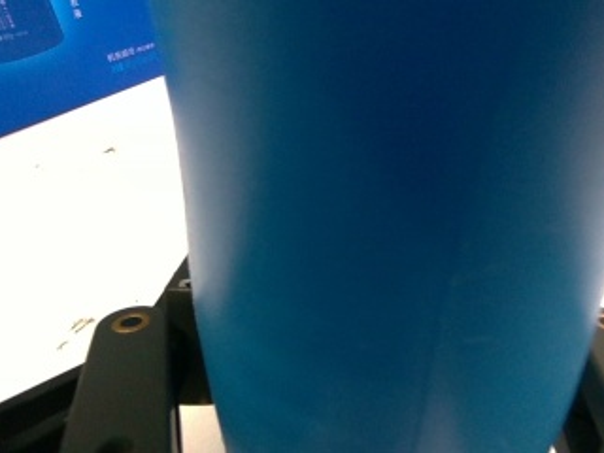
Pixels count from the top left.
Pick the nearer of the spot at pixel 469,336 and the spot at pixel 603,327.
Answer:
the spot at pixel 469,336
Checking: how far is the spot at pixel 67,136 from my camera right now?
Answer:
28.1 cm
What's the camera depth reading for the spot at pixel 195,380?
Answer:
8.1 cm
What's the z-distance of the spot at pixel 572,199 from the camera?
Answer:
4.1 cm
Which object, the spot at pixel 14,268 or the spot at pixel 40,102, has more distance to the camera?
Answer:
the spot at pixel 40,102
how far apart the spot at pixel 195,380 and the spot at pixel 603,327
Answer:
7.8 cm
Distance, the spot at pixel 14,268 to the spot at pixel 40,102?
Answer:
17.1 cm
